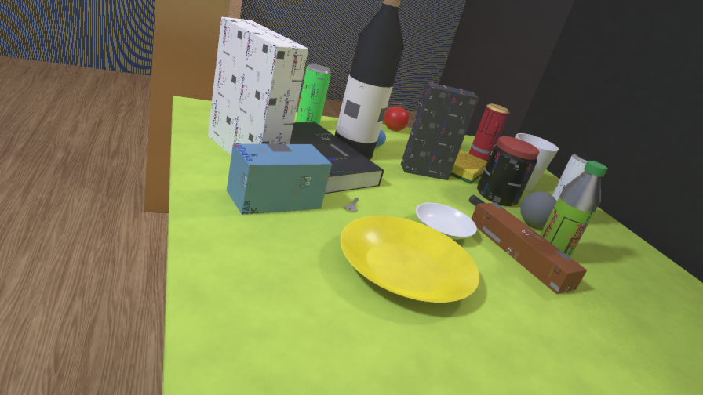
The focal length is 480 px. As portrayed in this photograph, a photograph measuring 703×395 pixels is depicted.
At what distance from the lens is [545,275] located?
716 mm

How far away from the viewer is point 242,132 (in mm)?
806

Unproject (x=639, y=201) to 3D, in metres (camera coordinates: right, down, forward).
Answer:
(0.613, 0.008, 1.022)

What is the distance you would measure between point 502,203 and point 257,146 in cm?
49.8

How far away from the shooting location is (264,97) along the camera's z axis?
74.5 cm

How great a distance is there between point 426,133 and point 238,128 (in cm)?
36.0

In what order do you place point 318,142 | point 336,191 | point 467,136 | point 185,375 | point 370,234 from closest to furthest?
point 185,375, point 370,234, point 336,191, point 318,142, point 467,136

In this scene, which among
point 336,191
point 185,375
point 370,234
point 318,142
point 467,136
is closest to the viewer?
point 185,375

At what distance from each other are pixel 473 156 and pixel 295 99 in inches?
19.21

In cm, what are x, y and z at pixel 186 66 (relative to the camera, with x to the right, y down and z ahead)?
(-67.4, -53.6, 195.5)

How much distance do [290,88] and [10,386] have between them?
1.250 metres

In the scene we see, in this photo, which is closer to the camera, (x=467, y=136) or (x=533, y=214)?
(x=533, y=214)

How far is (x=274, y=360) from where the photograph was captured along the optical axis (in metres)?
0.468

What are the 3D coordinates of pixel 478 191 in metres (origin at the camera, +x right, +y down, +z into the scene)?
(0.257, -0.012, 0.965)

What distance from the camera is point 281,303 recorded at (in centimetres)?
54.1

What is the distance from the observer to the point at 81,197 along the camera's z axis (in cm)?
220.5

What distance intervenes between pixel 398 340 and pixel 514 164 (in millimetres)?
498

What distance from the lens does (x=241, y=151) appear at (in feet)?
2.230

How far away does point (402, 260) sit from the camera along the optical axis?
2.212ft

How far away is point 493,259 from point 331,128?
0.507 metres

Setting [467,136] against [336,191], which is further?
[467,136]

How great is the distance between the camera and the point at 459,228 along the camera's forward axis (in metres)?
0.802

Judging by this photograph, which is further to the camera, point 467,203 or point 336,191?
point 467,203
